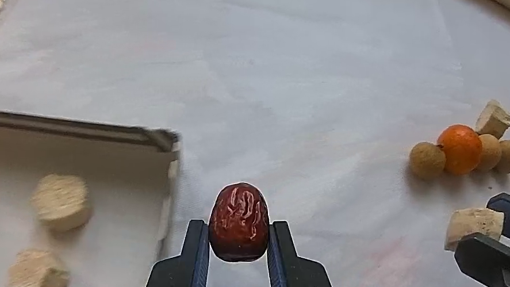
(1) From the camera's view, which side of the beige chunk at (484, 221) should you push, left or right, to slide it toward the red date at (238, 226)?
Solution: right
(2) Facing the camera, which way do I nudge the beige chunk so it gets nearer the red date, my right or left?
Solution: right
